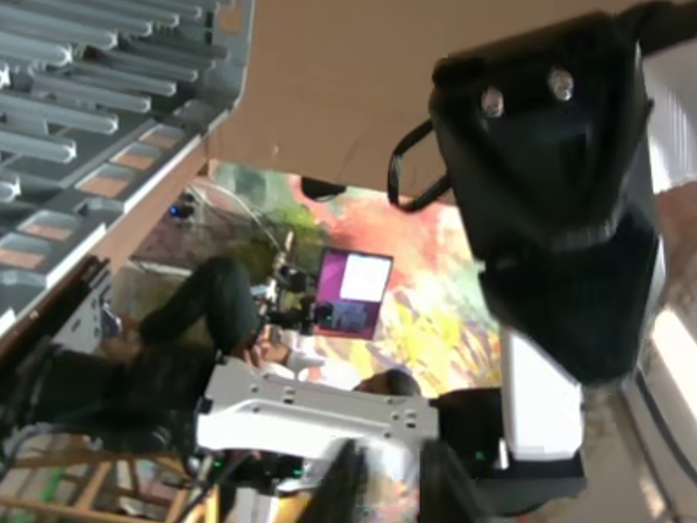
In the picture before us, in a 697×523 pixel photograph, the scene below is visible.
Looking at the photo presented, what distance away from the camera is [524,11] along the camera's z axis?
782 millimetres

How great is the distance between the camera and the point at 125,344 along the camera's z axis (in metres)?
0.492

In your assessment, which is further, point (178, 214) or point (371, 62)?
point (178, 214)

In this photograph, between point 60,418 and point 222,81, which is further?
point 222,81

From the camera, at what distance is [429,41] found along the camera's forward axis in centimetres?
81.5

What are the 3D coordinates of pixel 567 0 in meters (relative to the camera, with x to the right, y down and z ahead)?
(0.306, -0.364, 0.770)

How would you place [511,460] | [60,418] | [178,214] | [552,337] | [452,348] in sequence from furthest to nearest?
[452,348] > [178,214] > [60,418] > [511,460] > [552,337]

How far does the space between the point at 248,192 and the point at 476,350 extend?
126.4 centimetres

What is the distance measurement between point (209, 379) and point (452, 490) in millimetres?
413

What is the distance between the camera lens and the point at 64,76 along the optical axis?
414mm

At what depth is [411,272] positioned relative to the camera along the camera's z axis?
2.539m

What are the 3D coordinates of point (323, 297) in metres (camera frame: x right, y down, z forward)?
(-0.097, 0.150, 2.397)

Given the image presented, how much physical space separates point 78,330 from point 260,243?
6.032 feet

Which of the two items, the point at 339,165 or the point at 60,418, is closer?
the point at 60,418

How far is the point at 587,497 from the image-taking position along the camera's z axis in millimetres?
3295

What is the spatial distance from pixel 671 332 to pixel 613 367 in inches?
104.41

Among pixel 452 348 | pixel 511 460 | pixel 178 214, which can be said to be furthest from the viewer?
pixel 452 348

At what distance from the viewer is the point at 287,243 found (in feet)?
7.813

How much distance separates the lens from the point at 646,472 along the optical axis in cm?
252.4

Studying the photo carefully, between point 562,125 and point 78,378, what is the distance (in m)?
0.437

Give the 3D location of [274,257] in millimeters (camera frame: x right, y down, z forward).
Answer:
(-298, -18, 2380)

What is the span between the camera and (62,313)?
1.718 ft

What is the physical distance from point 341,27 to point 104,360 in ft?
1.872
